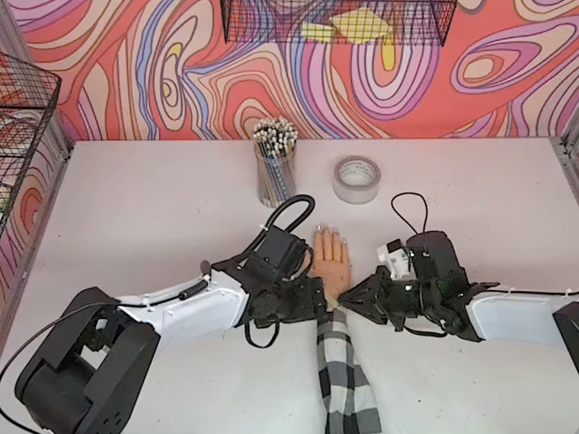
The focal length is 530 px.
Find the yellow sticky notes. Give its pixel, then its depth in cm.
(362, 26), 93.3 cm
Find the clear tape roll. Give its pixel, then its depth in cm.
(355, 179), 115.1 cm
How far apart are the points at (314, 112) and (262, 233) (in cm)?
52.2
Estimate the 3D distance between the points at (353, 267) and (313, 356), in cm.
20.2
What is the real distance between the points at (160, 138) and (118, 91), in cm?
14.8
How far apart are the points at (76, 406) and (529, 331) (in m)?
0.480
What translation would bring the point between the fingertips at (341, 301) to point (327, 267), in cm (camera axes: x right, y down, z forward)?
-1.9, -4.7, 7.5
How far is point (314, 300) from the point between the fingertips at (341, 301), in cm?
9.2
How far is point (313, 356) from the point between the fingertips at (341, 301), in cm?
10.3
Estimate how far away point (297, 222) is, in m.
0.837
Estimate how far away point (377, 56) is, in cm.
110.6
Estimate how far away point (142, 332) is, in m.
0.485
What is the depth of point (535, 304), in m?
0.591
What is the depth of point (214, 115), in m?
1.210
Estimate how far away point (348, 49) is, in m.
1.097
